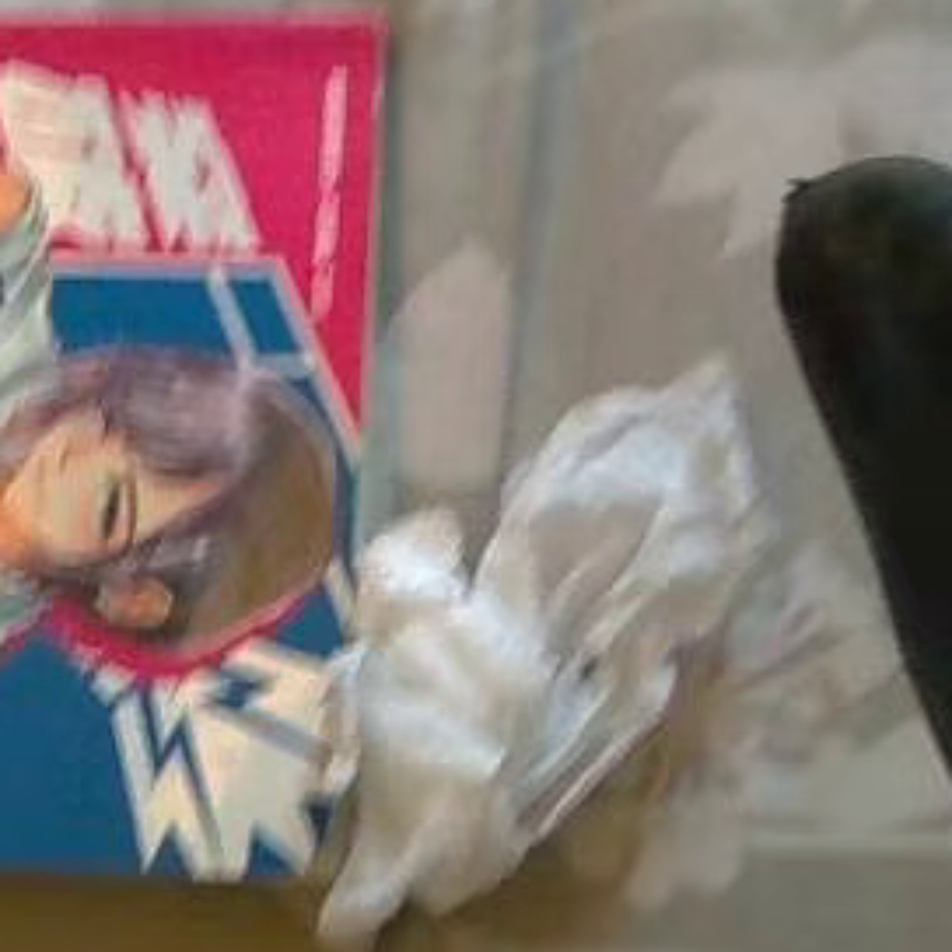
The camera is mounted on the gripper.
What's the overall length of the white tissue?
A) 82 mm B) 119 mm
A
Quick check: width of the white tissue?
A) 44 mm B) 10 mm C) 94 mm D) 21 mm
A
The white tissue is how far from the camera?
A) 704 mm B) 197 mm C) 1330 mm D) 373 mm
B
